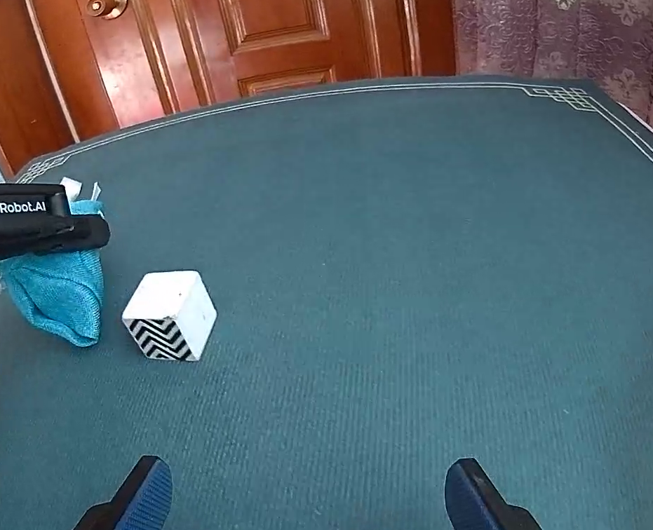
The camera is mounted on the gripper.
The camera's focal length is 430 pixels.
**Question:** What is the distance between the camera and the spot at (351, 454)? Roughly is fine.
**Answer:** 14 cm

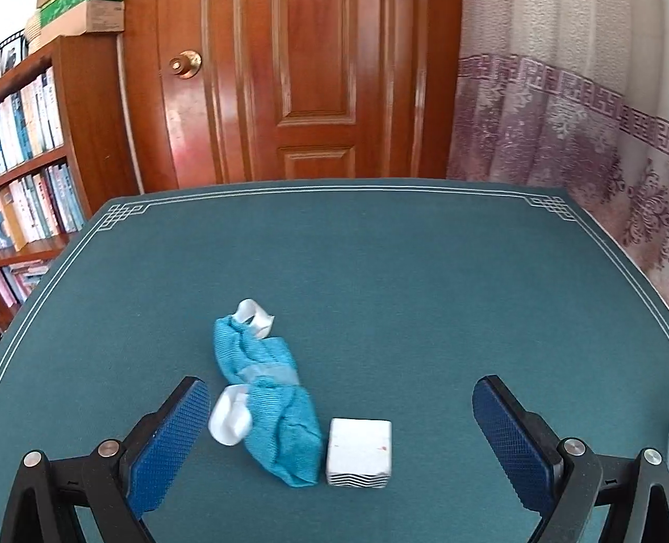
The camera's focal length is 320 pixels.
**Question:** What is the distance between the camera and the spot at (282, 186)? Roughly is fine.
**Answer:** 43 cm

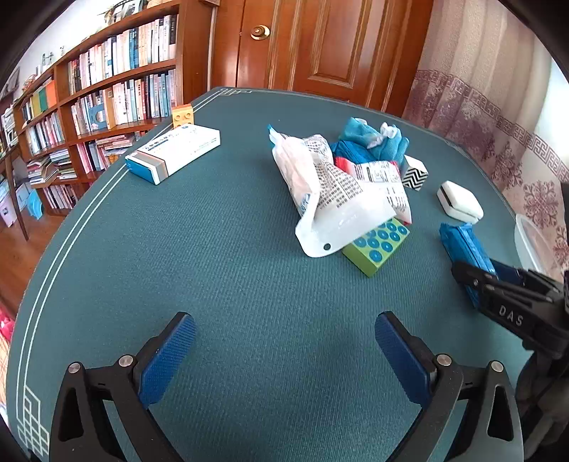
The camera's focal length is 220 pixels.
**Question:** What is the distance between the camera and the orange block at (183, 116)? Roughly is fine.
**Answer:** 25 cm

